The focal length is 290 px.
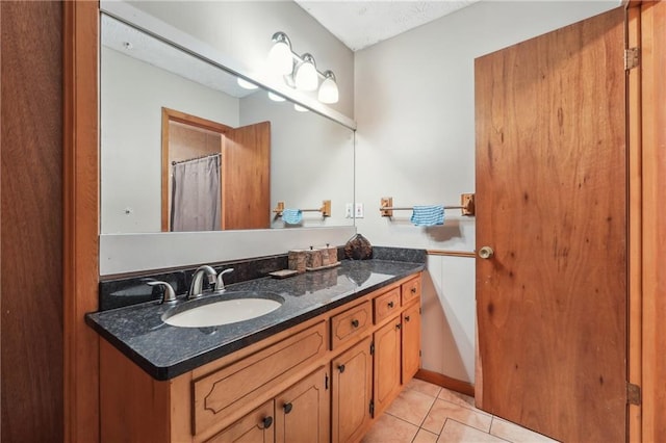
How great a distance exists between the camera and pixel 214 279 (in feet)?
3.78

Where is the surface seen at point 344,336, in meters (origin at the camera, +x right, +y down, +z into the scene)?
(0.05, 0.46, 1.15)

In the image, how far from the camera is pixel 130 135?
1.07 metres

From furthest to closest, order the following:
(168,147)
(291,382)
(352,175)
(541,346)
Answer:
1. (352,175)
2. (541,346)
3. (168,147)
4. (291,382)

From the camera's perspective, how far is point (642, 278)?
117 cm

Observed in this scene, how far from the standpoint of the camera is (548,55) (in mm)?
1409

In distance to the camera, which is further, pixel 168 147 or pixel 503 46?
pixel 503 46

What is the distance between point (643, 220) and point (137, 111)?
2.05m

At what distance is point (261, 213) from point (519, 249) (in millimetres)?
1382

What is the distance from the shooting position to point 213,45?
133 cm

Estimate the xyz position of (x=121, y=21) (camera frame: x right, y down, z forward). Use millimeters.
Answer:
(-768, -726, 1036)

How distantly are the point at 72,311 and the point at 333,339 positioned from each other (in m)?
0.86

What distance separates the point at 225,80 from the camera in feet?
4.50

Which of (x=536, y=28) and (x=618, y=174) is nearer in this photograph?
(x=618, y=174)

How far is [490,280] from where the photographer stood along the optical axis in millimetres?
1567

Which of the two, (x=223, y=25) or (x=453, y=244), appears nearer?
(x=223, y=25)

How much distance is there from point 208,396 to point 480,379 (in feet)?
5.07

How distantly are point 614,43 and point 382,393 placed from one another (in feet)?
6.27

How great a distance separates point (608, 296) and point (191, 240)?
186cm

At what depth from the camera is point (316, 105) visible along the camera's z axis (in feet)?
6.20

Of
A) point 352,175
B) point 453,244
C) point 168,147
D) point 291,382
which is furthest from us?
point 352,175

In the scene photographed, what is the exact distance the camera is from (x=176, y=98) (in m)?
1.22

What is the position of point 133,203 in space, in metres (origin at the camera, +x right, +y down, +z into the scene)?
(-0.75, -0.07, 1.08)
